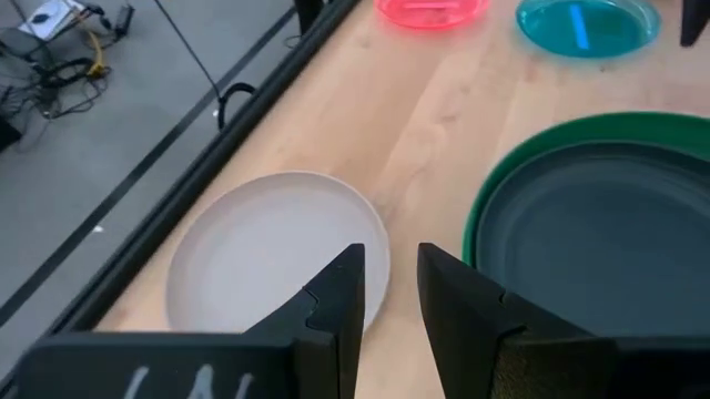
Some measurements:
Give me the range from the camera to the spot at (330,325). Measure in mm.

Approximately 60 mm.

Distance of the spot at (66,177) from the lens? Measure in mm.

Approximately 1639 mm.

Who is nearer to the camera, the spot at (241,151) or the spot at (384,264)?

The spot at (384,264).

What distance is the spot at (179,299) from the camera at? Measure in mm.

Approximately 304 mm.

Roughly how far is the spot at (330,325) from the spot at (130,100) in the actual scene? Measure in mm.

Approximately 2299 mm.

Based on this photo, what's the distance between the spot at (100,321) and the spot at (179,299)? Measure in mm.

Approximately 69 mm.

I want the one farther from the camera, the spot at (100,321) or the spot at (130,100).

The spot at (130,100).

